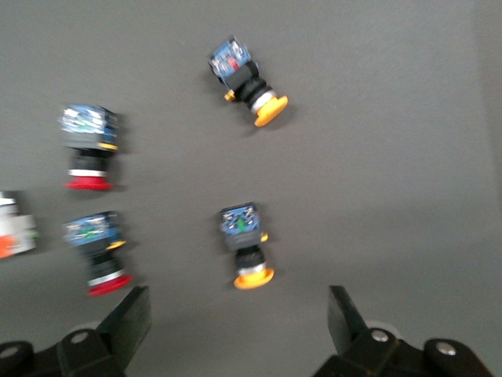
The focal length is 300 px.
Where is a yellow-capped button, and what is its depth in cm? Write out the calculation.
Pixel: (276, 105)
Endpoints: (254, 124), (285, 97)
Apparent span = √((285 − 254)² + (124 − 97)²) = 41 px
True span ≈ 3.7 cm
Distance = focal length × true span ÷ apparent span = 300 × 3.7 ÷ 41 = 27.1 cm
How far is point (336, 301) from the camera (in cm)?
13.0
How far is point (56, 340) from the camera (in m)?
0.320
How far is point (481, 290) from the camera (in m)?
0.330
